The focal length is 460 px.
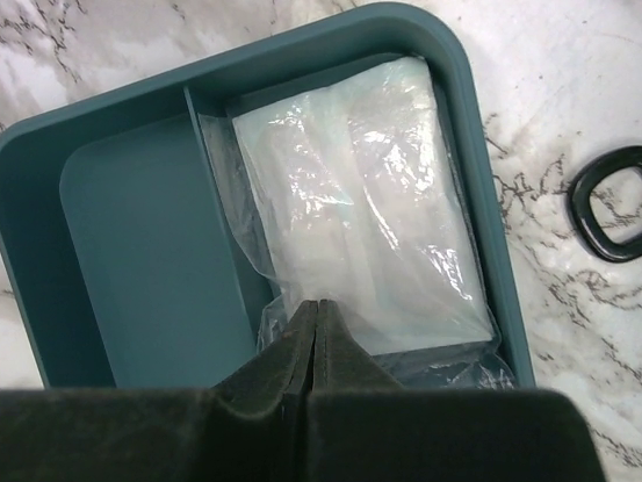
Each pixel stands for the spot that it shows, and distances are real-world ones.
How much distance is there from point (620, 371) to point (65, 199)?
0.676 feet

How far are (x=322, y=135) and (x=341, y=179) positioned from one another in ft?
0.048

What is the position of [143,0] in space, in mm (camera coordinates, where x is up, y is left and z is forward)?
(84, 62, 161)

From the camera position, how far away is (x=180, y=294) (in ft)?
0.560

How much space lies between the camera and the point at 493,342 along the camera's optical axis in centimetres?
13.3

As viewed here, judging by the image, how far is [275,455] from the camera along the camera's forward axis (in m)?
0.051

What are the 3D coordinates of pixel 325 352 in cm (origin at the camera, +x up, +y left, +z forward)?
(-2.4, -0.1, 9.8)

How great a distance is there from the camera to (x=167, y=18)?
6.31 inches

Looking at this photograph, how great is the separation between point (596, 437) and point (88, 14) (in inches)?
9.05

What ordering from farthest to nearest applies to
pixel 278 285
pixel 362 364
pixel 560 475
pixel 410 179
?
pixel 278 285 → pixel 410 179 → pixel 362 364 → pixel 560 475

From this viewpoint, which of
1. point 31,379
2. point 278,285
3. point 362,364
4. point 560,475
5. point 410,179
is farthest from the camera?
point 31,379

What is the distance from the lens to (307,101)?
139mm

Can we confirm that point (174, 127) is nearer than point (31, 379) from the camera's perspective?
Yes

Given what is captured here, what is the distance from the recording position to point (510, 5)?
0.137 meters

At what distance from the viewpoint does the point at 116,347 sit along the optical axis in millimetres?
180

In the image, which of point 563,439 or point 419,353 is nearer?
point 563,439

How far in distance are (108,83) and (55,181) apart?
42 millimetres

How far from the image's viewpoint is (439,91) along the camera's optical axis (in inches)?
5.25

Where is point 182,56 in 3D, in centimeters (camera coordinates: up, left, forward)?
(6.4, 4.8, 16.1)

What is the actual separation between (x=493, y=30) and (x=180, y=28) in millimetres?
104

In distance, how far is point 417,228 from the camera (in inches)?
5.18

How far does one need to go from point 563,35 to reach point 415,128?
5.5 centimetres

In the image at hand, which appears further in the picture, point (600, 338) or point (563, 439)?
point (600, 338)
